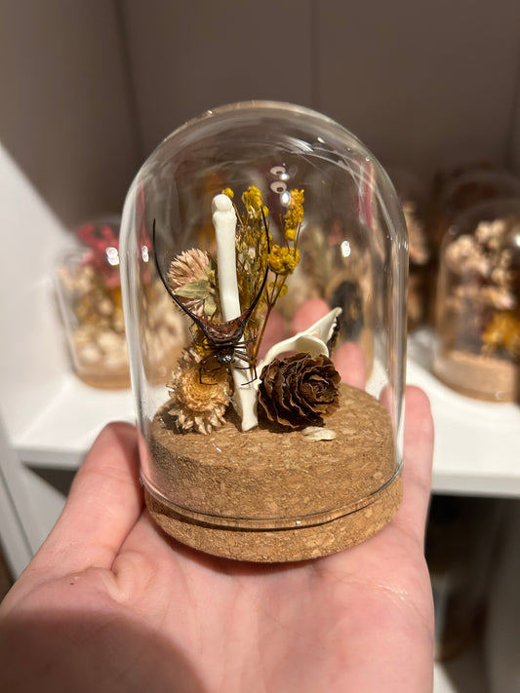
From the lens, the cork base at (282, 537) is about 23 cm away.
From the lens, the spiky spider is about 24 cm away.
From the lens, the pine cone is about 23 cm away.
From the lens, pixel (344, 149) is about 26 cm away.
